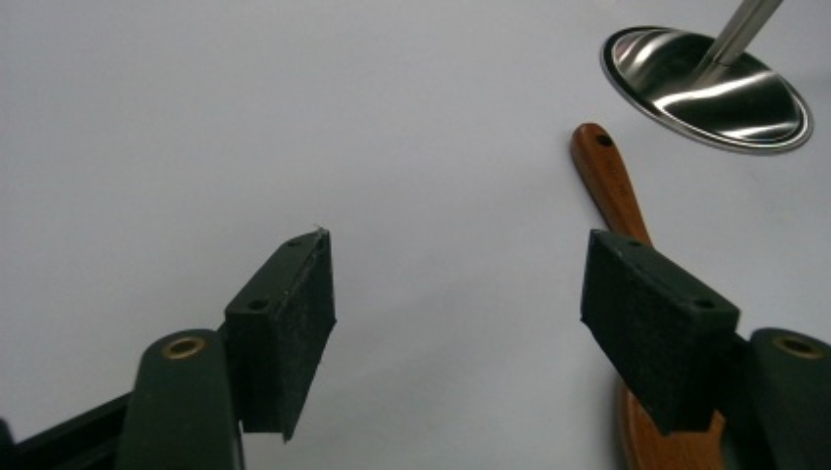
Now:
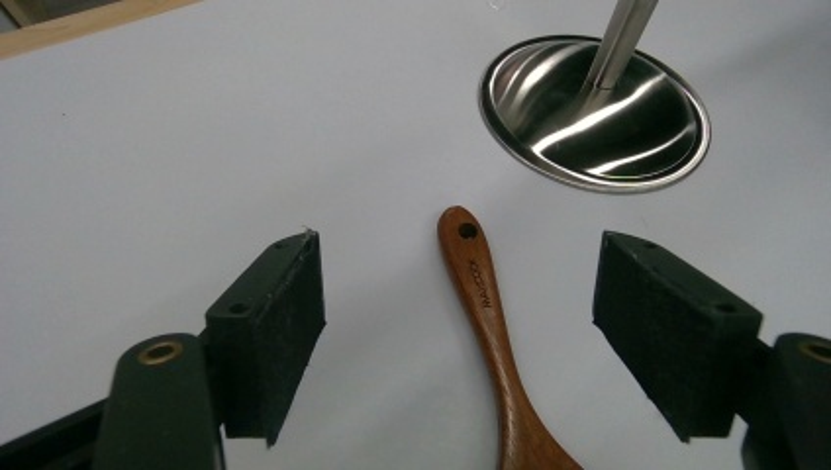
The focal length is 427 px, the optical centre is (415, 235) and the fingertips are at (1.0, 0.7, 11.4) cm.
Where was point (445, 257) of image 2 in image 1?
[580, 159]
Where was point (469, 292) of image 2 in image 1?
[607, 184]
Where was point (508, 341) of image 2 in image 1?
[643, 225]
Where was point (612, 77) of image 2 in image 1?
[730, 57]
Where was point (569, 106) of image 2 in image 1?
[690, 73]
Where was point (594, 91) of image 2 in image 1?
[713, 65]
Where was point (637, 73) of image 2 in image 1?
[750, 64]
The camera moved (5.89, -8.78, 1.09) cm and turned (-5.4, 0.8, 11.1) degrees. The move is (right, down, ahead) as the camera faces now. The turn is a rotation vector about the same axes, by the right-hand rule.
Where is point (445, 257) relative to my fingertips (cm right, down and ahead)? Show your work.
Match in image 1: (580, 159)
Lens distortion: small
Without the rotation = (580, 159) rotated by (5.4, -0.8, -11.1) degrees = (555, 87)
Shift in y = 87 − 257 = -170 px
Pixels from centre = 87 − 235 = -148 px
Depth = (focal length × move down − pixels from centre × move ahead) ÷ shift = (427 × (-8.78) − (-148) × 1.09) ÷ (-170) = (-3749.06 − (-161.32)) ÷ (-170) = -3587.74 ÷ (-170) = 21.1 cm
Right of the camera = (x − centre x) × depth ÷ focal length = (445 − 415) × 21.1 ÷ 427 = 1.5 cm
Down from the camera = (y − centre y) × depth ÷ focal length = (257 − 235) × 21.1 ÷ 427 = 1.1 cm
From the fingertips = (right, down, depth) − fingertips = (1.5, 1.1, 21.1) − (1.0, 0.7, 11.4) = (0.5, 0.4, 9.7) cm
Between the fingers? no
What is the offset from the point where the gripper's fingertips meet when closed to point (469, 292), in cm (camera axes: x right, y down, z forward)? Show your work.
Match in image 1: (607, 184)
Lens distortion: small
Without the rotation = (607, 184) rotated by (5.4, -0.8, -11.1) degrees = (586, 107)
Shift in y = 107 − 292 = -185 px
Pixels from centre = 107 − 235 = -128 px
Depth = (focal length × move down − pixels from centre × move ahead) ÷ shift = (427 × (-8.78) − (-128) × 1.09) ÷ (-185) = (-3749.06 − (-139.52)) ÷ (-185) = -3609.54 ÷ (-185) = 19.5 cm
Right of the camera = (x − centre x) × depth ÷ focal length = (469 − 415) × 19.5 ÷ 427 = 2.5 cm
Down from the camera = (y − centre y) × depth ÷ focal length = (292 − 235) × 19.5 ÷ 427 = 2.6 cm
From the fingertips = (right, down, depth) − fingertips = (2.5, 2.6, 19.5) − (1.0, 0.7, 11.4) = (1.5, 1.9, 8.1) cm
Between the fingers? no
